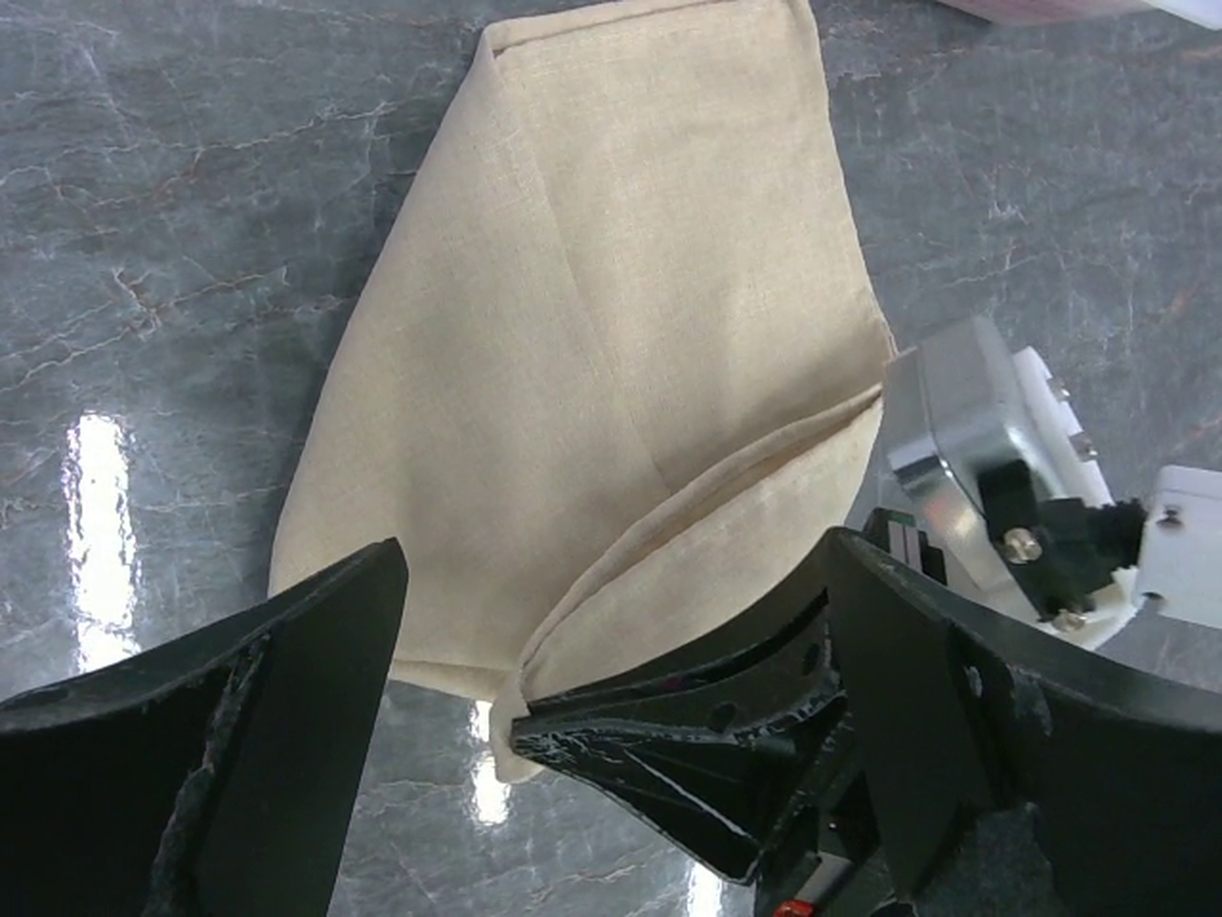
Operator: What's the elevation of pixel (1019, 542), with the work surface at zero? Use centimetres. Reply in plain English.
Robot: Relative to the work surface, the height of pixel (1019, 542) is 21.0 centimetres.
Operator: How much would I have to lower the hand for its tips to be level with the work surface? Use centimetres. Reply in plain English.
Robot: The fingertips are 15.6 centimetres off the work surface.
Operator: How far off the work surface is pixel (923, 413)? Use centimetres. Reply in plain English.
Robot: Pixel (923, 413) is 19.6 centimetres above the work surface.
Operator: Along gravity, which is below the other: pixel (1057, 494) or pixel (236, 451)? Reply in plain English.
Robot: Of pixel (1057, 494) and pixel (236, 451), pixel (236, 451) is lower.
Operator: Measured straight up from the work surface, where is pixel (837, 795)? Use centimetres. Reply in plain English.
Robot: Relative to the work surface, the height of pixel (837, 795) is 16.3 centimetres.
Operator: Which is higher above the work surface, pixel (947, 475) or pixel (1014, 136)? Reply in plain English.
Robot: The one that's higher is pixel (947, 475).
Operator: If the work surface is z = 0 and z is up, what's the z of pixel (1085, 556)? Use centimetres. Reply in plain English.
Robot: Measured up from the work surface, pixel (1085, 556) is at 21.7 centimetres.
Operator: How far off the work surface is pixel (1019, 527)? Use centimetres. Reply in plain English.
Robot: Measured up from the work surface, pixel (1019, 527) is at 21.0 centimetres.
